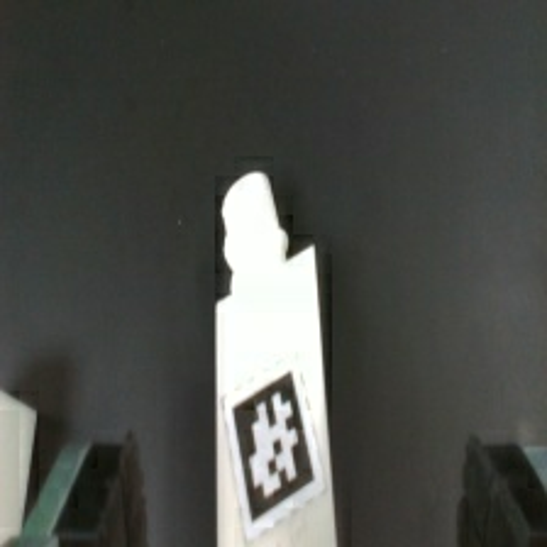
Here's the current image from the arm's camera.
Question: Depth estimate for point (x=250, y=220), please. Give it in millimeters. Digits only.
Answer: 145

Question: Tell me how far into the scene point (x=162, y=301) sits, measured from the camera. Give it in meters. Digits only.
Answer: 0.167

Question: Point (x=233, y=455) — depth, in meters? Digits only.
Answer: 0.117

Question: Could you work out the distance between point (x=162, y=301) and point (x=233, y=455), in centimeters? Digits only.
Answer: 6.6

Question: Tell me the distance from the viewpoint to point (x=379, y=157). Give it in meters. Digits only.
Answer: 0.179

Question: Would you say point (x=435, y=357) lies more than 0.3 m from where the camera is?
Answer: no

